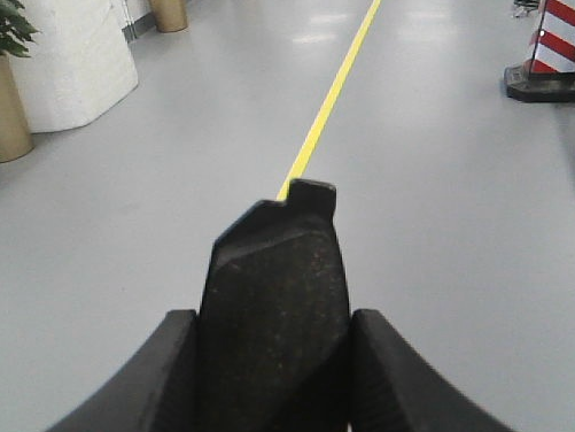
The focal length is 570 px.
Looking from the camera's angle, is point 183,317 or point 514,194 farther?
point 514,194

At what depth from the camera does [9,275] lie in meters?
1.917

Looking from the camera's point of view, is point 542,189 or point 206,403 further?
point 542,189

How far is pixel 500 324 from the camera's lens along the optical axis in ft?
4.969

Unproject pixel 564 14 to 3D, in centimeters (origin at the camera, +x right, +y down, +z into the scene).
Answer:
(118.0, -86.2, 246.2)

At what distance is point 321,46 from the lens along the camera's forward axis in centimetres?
360.1

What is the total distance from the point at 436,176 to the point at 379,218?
0.353m

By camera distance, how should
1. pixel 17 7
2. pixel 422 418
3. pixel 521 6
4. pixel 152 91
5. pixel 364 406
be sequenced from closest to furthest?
pixel 422 418, pixel 364 406, pixel 17 7, pixel 152 91, pixel 521 6

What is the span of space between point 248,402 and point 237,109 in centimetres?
285.6

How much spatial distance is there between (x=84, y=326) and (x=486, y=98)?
2035 millimetres

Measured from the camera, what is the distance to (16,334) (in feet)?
5.453

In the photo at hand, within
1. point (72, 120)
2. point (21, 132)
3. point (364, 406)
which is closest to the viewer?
point (364, 406)

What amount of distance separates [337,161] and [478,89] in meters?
0.929

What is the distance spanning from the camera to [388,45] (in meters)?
3.473

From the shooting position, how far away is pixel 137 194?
2.288 metres

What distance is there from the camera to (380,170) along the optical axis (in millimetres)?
2240

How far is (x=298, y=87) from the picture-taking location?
3.055m

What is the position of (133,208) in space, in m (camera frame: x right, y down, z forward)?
(-0.599, -0.029, 2.197)

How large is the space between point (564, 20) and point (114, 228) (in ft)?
6.775

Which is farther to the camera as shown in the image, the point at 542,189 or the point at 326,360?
the point at 542,189

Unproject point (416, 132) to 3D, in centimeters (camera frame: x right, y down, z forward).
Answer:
(55.7, -36.2, 247.7)

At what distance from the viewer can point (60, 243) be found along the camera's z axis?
6.736ft

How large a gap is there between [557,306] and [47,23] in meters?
2.436
